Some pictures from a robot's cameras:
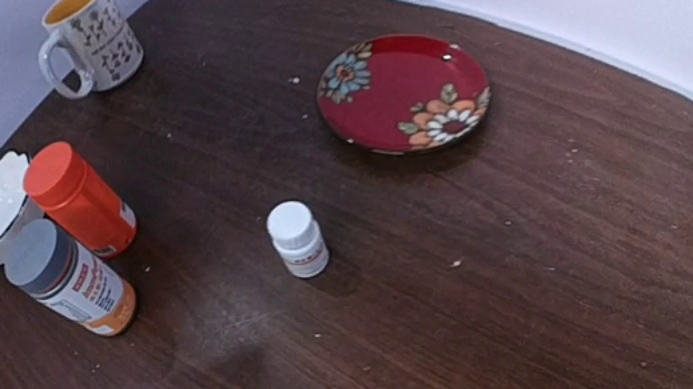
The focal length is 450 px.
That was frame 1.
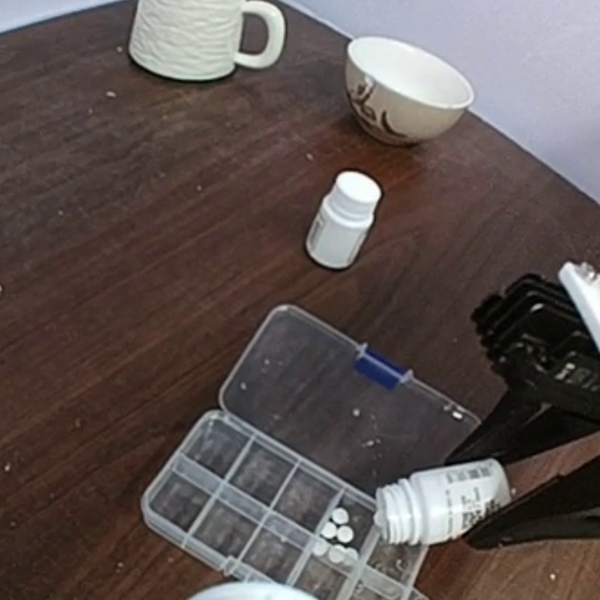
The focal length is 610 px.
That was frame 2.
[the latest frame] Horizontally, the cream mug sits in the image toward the left.
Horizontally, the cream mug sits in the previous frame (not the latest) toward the left.
